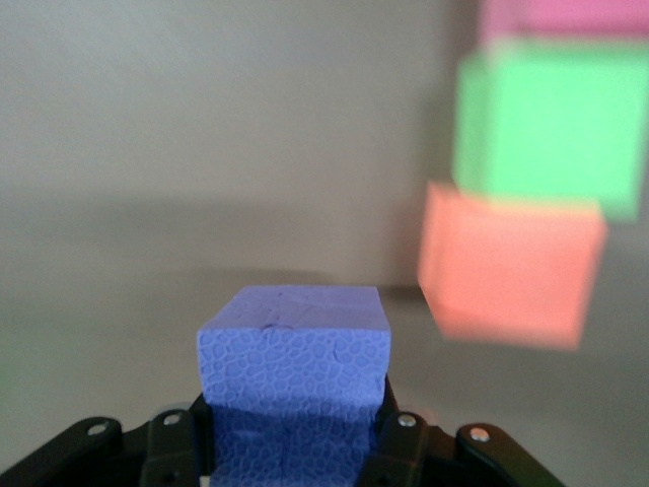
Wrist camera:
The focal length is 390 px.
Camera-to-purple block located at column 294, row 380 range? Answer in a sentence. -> In camera coordinates, the purple block located at column 294, row 380 has a depth of 12.5 cm.
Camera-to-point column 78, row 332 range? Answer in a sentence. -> In camera coordinates, point column 78, row 332 has a depth of 26.5 cm.
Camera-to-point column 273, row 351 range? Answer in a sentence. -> In camera coordinates, point column 273, row 351 has a depth of 12.3 cm.
